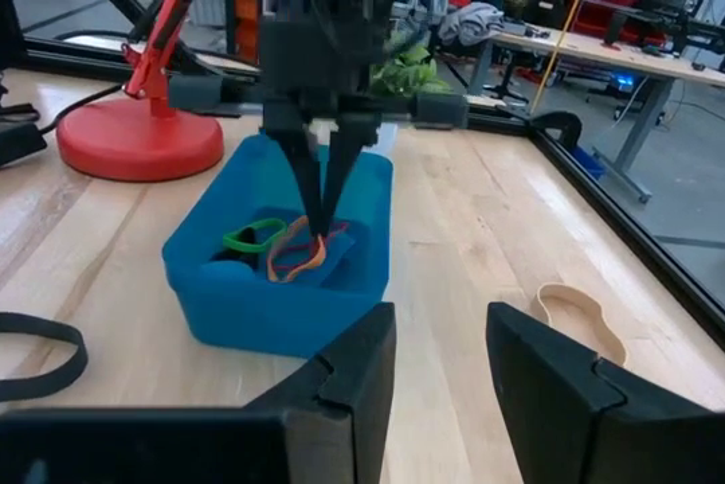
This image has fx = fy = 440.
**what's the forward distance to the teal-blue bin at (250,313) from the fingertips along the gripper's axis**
12.7 cm

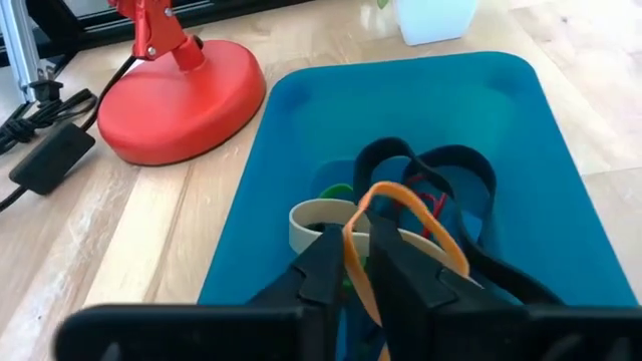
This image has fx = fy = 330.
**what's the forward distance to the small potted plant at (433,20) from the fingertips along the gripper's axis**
20.5 cm

